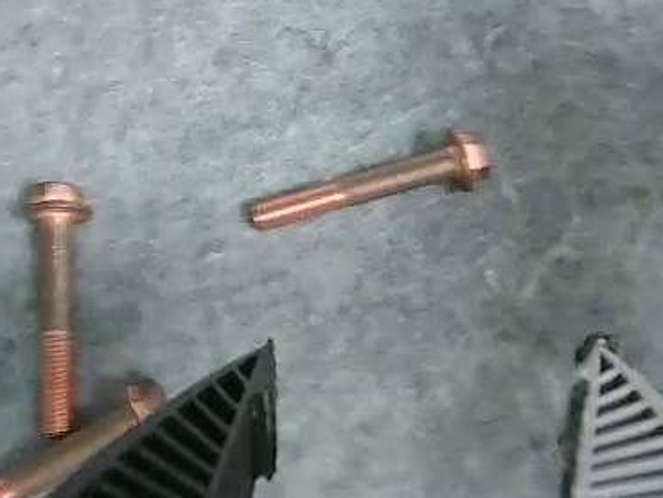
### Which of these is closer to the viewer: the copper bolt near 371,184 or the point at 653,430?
the point at 653,430

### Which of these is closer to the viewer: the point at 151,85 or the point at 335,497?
the point at 335,497

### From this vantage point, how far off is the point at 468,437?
about 23.3 cm

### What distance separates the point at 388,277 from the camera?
about 24.8 cm

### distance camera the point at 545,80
about 26.7 cm

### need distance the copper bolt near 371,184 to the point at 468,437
about 8.0 cm

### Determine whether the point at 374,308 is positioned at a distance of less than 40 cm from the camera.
yes

